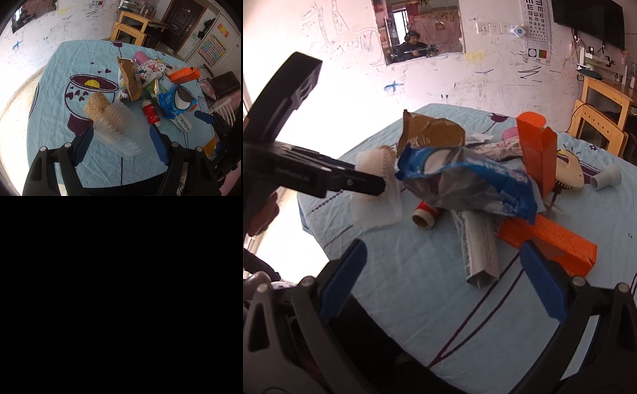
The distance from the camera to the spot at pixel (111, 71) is 0.21 meters.
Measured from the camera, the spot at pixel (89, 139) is 0.09 meters away.
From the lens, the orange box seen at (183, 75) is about 0.16 meters away.
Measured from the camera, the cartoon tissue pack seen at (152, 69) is 0.20 meters away.
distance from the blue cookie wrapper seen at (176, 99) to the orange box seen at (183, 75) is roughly 0.08 meters
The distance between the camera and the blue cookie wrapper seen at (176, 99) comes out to 0.12 meters.
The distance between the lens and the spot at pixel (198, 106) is 0.25 meters.
